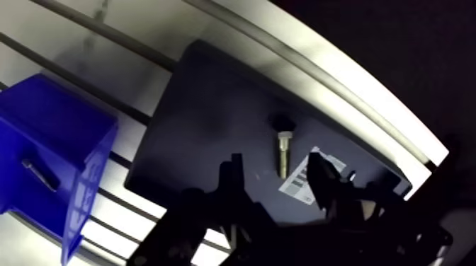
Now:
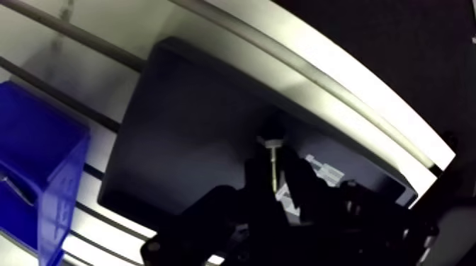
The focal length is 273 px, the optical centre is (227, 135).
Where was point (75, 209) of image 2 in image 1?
[97, 195]
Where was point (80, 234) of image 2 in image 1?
[98, 219]
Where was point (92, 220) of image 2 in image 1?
[111, 205]
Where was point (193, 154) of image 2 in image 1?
[214, 144]
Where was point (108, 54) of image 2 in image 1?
[139, 53]
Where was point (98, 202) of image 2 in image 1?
[125, 187]
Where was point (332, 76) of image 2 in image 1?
[337, 78]
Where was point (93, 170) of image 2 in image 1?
[119, 158]
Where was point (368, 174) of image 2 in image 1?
[368, 166]
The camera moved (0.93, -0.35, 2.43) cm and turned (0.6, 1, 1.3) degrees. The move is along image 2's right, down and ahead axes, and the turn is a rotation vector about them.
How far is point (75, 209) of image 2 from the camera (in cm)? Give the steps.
Match in image 1: (97, 195)
Lens distortion: too large to triangulate
Depth ≈ 22.4 cm
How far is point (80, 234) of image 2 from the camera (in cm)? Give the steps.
Match in image 1: (98, 219)
Lens distortion: too large to triangulate
Depth ≈ 24.1 cm
